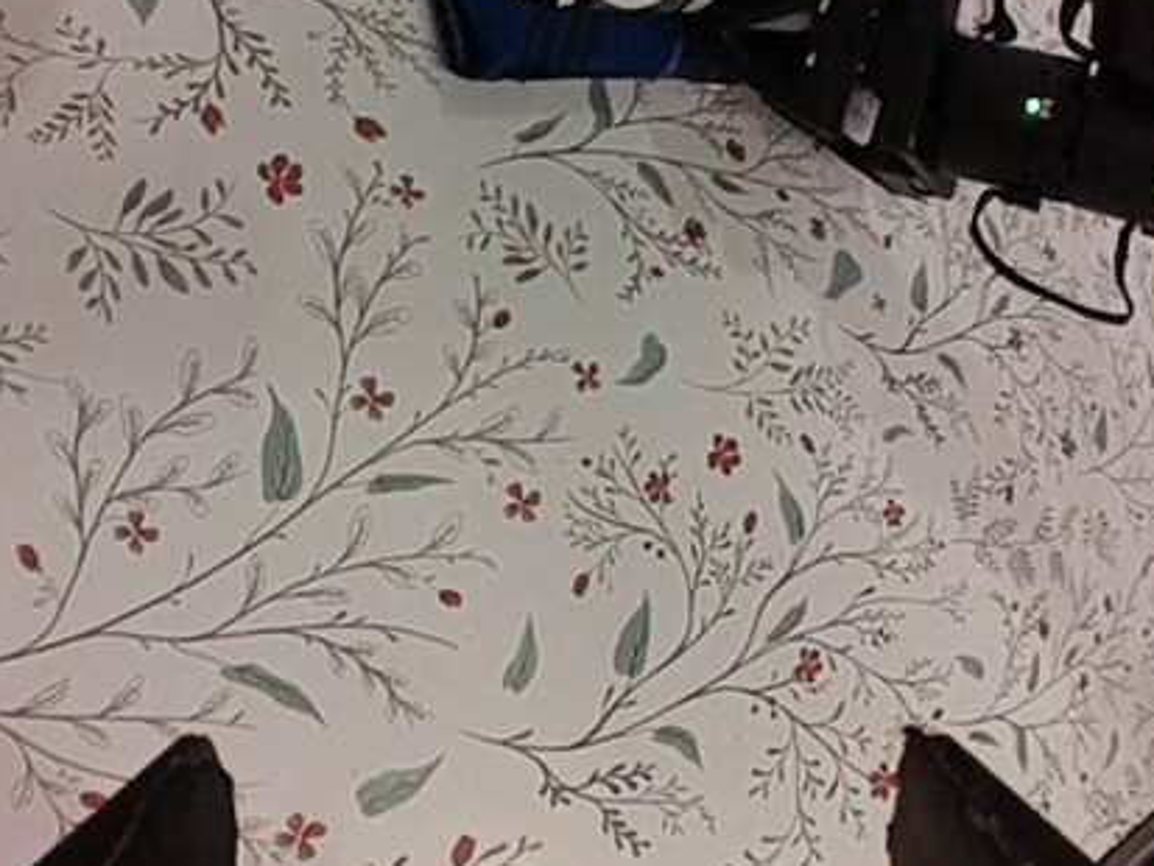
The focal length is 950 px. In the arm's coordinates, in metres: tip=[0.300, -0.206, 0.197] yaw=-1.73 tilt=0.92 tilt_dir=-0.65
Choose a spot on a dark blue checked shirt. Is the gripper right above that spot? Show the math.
Dark blue checked shirt: pixel (498, 34)
Spot straight below the gripper: (213, 676)
Offset right in the picture: about 0.079 m
Offset up in the picture: about 0.228 m
Picture right, in the arm's axes = (cos(yaw), sin(yaw)) = (cos(-1.73), sin(-1.73)) = (-0.159, -0.987)
Picture up, in the arm's axes = (-sin(yaw), cos(yaw)) = (0.987, -0.159)
Move = offset right * picture right + offset up * picture up = 0.079 * (-0.159, -0.987) + 0.228 * (0.987, -0.159) = (0.212, -0.114) m
Goal = tip + move = (0.300, -0.206) + (0.212, -0.114) = (0.512, -0.320) m
Length of the move = sqrt(0.212^2 + (-0.114)^2) = 0.241 m
Lined up (within 0.02 m)? 0.241 >= 0.02, so no
